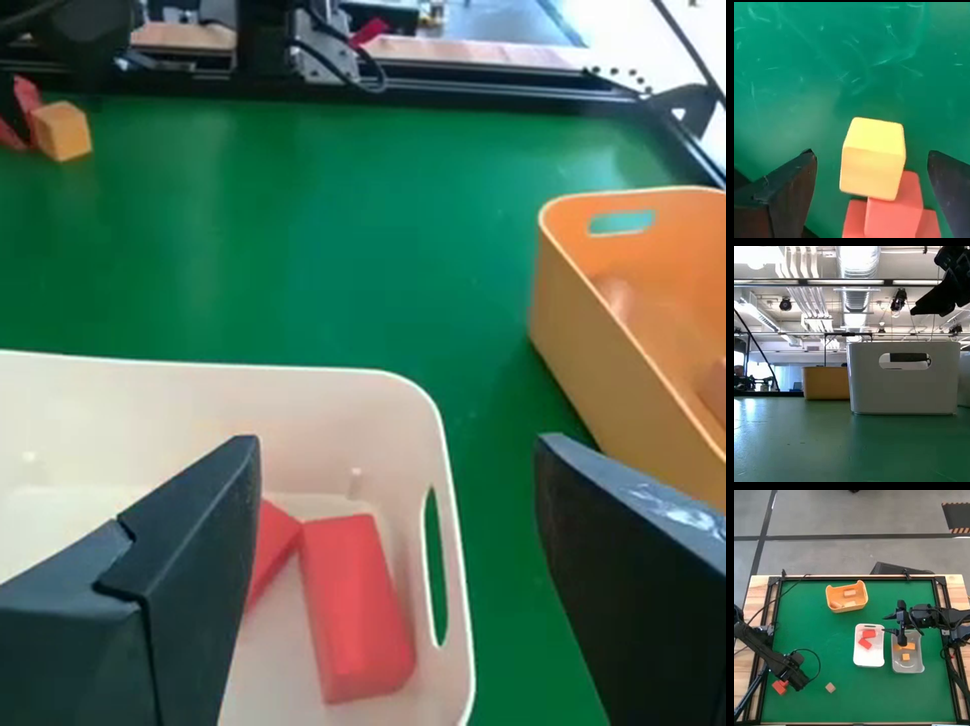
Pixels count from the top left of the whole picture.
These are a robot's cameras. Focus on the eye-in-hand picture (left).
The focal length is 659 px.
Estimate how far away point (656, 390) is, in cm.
26.8
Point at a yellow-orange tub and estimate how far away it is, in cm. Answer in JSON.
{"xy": [677, 346], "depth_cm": 39.1}
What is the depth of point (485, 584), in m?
0.281
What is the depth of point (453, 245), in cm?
45.3
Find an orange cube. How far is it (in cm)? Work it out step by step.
Position in the image: (64, 134)
Edges: (55, 104), (67, 159)
Apparent size = √((67 - 55)² + (159 - 104)²) = 56 px
True size ≈ 4.1 cm
Distance = focal length · true size / apparent size = 659 · 4.1 / 56 = 48.2 cm
